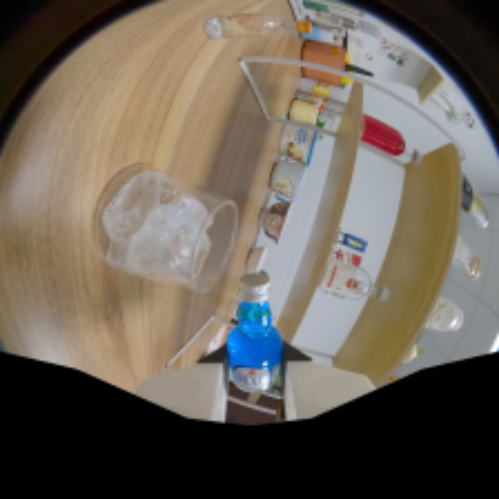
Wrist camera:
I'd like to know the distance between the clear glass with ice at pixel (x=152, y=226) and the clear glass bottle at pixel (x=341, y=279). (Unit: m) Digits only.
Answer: 0.182
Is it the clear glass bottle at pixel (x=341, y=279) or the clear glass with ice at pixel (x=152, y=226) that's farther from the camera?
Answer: clear glass bottle
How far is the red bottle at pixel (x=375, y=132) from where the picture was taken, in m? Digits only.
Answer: 0.152
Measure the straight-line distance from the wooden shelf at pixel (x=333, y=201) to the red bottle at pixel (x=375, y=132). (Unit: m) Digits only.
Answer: 0.107
